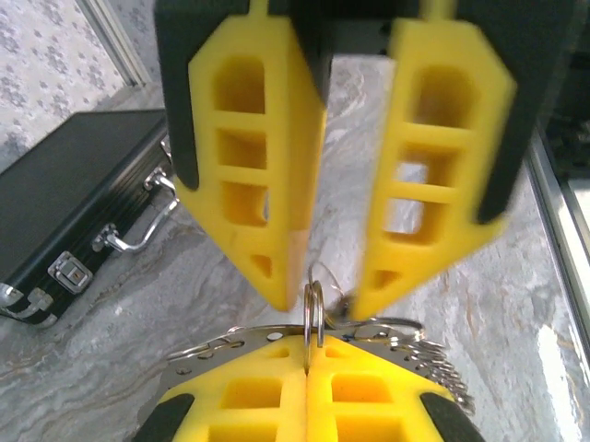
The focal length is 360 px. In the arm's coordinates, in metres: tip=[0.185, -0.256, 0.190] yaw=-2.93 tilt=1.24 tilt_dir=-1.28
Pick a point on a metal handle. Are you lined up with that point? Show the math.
Metal handle: pixel (109, 237)
Where the gripper would land if lowered vertically: (304, 357)
Gap right in the image ≈ -0.244 m
Gap up in the image ≈ 0.215 m
Image right, in the arm's axes = (cos(yaw), sin(yaw)) = (cos(-2.93), sin(-2.93)) = (-0.978, -0.210)
Image up, in the arm's axes = (-sin(yaw), cos(yaw)) = (0.210, -0.978)
Move = gap right · image right + gap up · image up = -0.244 · (-0.978, -0.210) + 0.215 · (0.210, -0.978) = (0.284, -0.159) m
New position = tip + move = (0.185, -0.256) + (0.284, -0.159) = (0.469, -0.415) m
Length of the move = √(0.284² + (-0.159)²) = 0.325 m
Lined up (within 0.02 m)? 0.325 ≥ 0.02, so no
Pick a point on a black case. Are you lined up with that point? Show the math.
Black case: pixel (76, 183)
Where the gripper would land if lowered vertically: (304, 357)
Gap right in the image ≈ -0.283 m
Gap up in the image ≈ 0.272 m
Image right, in the arm's axes = (cos(yaw), sin(yaw)) = (cos(-2.93), sin(-2.93)) = (-0.978, -0.210)
Image up, in the arm's axes = (-sin(yaw), cos(yaw)) = (0.210, -0.978)
Move = gap right · image right + gap up · image up = -0.283 · (-0.978, -0.210) + 0.272 · (0.210, -0.978) = (0.334, -0.207) m
New position = tip + move = (0.185, -0.256) + (0.334, -0.207) = (0.519, -0.463) m
Length of the move = √(0.334² + (-0.207)²) = 0.393 m
Lined up (within 0.02 m)? 0.393 ≥ 0.02, so no
